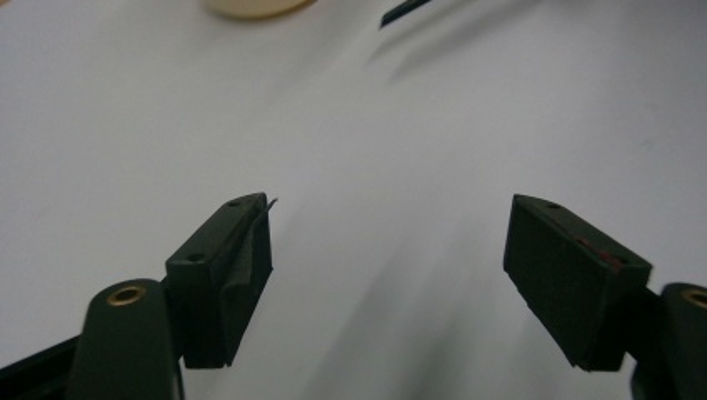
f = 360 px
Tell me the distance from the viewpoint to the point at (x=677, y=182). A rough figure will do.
That's 14 centimetres.
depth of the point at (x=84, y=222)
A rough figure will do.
Close to 17 centimetres.
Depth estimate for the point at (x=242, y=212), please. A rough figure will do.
Depth: 9 centimetres.
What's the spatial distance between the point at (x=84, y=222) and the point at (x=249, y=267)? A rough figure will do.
approx 14 centimetres
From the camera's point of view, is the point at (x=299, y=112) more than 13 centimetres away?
Yes.
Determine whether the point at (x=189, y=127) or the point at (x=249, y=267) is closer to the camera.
The point at (x=249, y=267) is nearer the lens.
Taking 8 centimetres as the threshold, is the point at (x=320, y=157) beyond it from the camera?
Yes.
